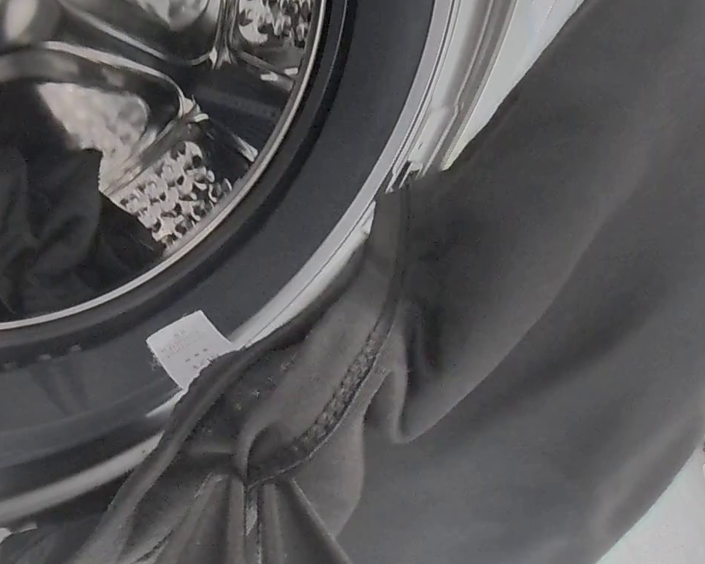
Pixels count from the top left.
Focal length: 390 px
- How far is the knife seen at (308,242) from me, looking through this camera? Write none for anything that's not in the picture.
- none
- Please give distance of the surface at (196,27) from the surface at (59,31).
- 16.5 cm
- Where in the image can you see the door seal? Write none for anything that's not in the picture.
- (384,54)
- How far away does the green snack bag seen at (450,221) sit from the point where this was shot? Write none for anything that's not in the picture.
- none
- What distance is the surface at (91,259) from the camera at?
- 21.3 cm
